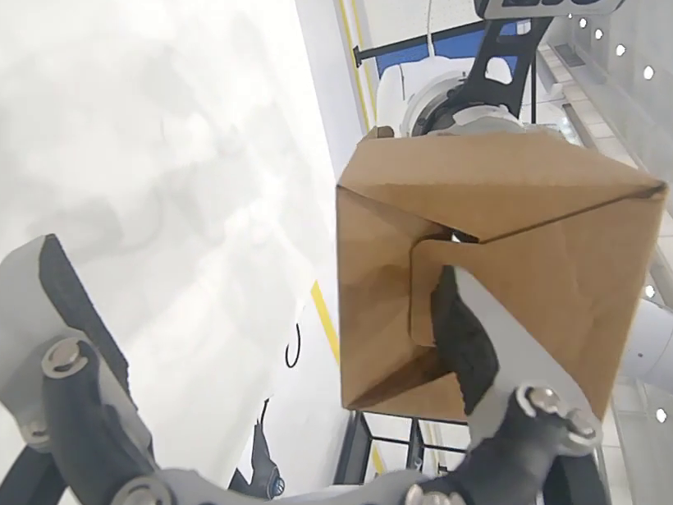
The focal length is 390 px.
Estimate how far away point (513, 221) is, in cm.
11.0
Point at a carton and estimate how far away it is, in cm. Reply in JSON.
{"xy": [530, 268], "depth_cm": 11.4}
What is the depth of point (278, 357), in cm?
46.2
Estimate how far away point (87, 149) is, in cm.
23.5
